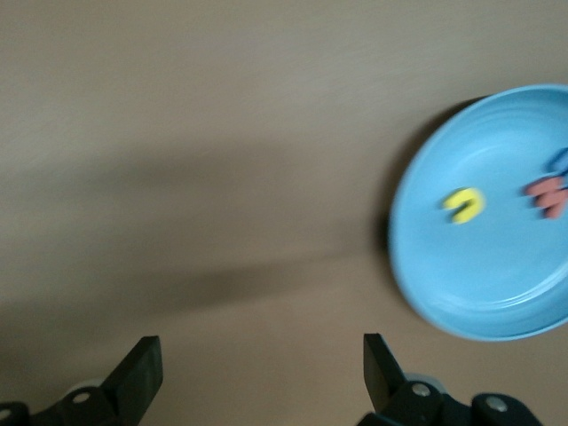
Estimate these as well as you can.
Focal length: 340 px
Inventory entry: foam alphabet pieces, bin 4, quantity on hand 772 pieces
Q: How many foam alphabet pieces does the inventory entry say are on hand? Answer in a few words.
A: 772 pieces
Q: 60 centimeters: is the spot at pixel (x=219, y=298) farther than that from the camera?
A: nope
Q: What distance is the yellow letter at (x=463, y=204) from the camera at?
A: 26.5 centimeters
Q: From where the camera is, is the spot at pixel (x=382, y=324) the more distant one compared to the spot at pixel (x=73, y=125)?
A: yep
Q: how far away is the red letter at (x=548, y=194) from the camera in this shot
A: 26.5 centimeters
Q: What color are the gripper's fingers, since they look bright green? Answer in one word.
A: Black
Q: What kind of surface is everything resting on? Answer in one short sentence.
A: It is a plain, smooth beige or tan surface.
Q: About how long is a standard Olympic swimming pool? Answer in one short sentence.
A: An Olympic swimming pool is 50 meters long.
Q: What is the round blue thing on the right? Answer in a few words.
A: A blue plate
